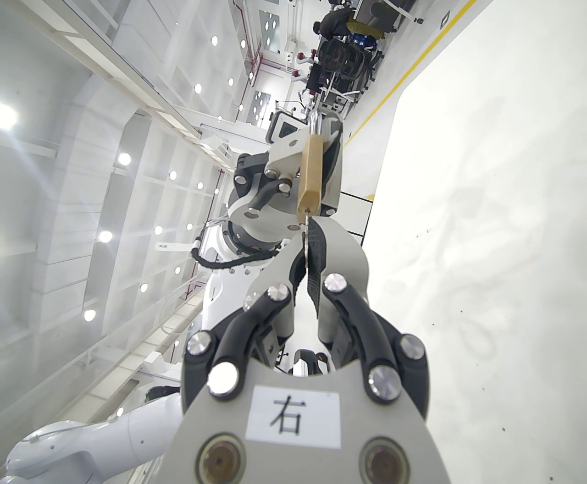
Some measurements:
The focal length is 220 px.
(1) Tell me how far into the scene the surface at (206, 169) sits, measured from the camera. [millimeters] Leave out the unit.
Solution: 5963
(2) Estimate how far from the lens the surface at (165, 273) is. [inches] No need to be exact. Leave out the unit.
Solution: 206
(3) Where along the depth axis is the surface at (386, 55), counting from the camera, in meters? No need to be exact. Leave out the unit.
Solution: 3.16
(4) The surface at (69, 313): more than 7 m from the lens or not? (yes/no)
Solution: No
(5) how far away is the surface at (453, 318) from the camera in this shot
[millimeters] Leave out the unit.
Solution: 237
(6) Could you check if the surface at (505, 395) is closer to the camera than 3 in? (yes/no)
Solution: No
